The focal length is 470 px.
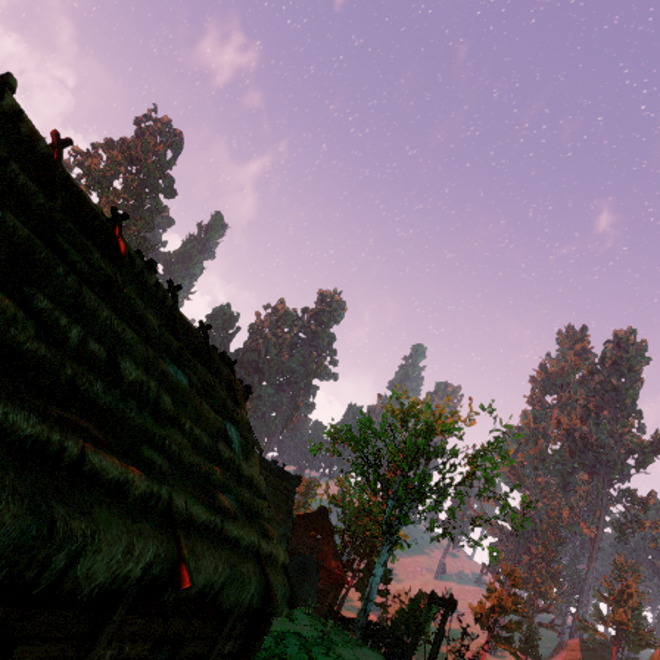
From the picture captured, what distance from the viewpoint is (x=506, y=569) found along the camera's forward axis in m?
52.9

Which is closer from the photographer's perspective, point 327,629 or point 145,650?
point 145,650

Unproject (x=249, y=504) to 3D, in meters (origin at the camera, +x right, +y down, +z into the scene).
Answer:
(-1.90, 4.13, 10.87)

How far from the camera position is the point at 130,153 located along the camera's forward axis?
76.0 metres

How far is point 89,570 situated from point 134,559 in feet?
2.33

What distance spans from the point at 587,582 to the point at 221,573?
3403 inches

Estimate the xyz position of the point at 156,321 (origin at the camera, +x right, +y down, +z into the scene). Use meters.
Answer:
(-3.48, -0.14, 9.36)

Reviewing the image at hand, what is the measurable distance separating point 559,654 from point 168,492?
85.2 m

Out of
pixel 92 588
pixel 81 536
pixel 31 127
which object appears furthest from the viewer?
pixel 31 127

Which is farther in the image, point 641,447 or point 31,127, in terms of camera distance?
point 641,447

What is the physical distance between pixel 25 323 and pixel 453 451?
27.5 m

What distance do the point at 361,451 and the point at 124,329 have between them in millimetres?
26266

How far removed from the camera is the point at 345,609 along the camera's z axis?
71456mm

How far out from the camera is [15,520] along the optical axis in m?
4.08

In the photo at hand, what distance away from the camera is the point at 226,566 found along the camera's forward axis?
8.13 m

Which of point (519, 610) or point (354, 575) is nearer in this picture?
point (519, 610)

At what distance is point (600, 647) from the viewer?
6683 cm

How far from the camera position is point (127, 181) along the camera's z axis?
75.8 metres

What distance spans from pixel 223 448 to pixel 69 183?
595cm

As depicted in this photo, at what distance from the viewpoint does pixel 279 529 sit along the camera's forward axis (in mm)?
28854

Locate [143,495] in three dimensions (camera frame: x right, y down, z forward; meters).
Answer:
(-2.51, 2.24, 6.19)

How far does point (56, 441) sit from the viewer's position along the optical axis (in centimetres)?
480

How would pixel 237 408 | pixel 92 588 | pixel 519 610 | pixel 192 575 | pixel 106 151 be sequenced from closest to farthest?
1. pixel 92 588
2. pixel 192 575
3. pixel 237 408
4. pixel 519 610
5. pixel 106 151
